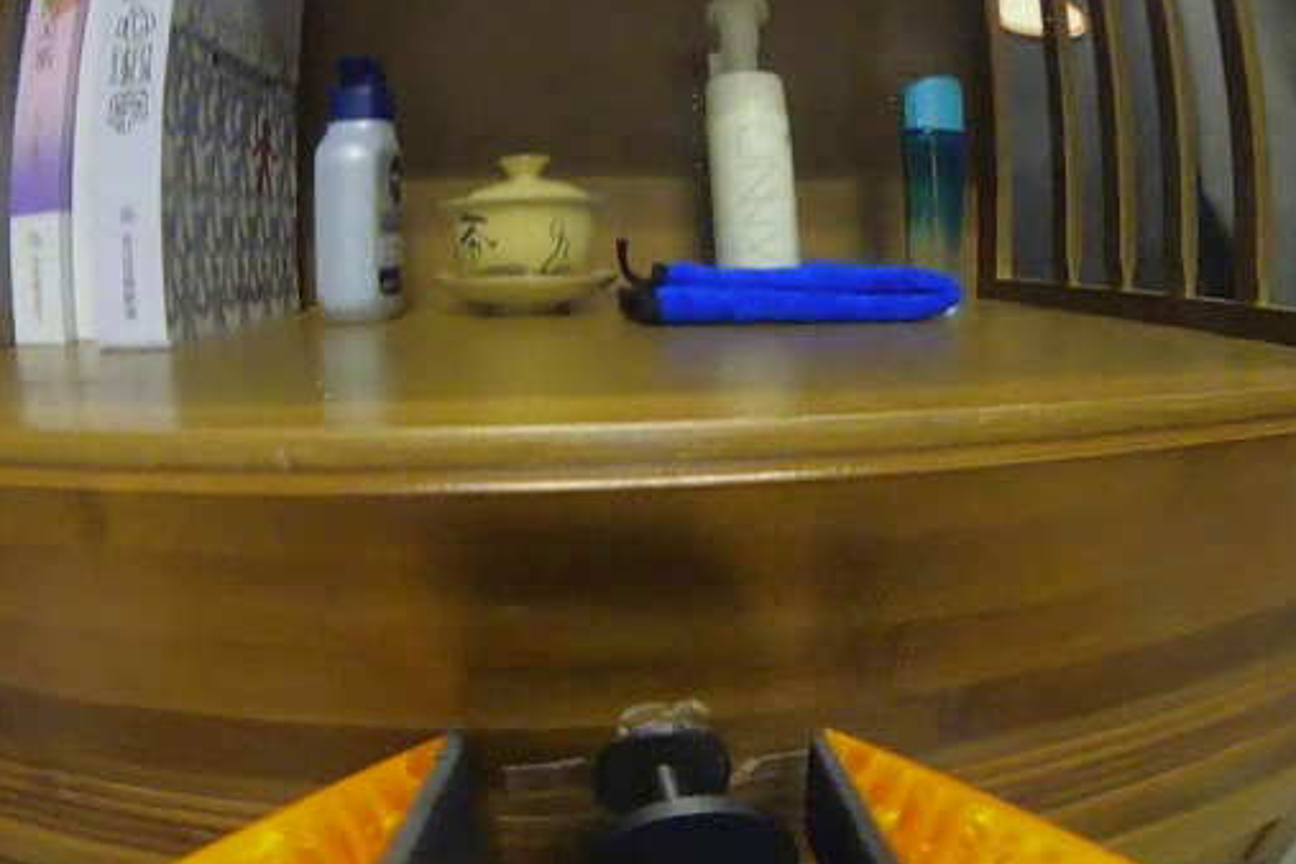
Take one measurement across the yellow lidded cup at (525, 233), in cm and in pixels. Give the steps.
Actual span: about 6.8 cm
Endpoints: (448, 233), (599, 233)
Span in pixels = 599 - 448 = 151 px
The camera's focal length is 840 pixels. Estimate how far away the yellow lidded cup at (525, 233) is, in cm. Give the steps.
Distance = focal length * actual span / span in pixels = 840 * 6.8 / 151 = 37.8 cm
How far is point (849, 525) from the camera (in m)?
0.15
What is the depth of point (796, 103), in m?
0.47
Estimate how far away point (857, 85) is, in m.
0.47
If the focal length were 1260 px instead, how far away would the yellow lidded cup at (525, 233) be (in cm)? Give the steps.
Distance = focal length * actual span / span in pixels = 1260 * 6.8 / 151 = 56.7 cm
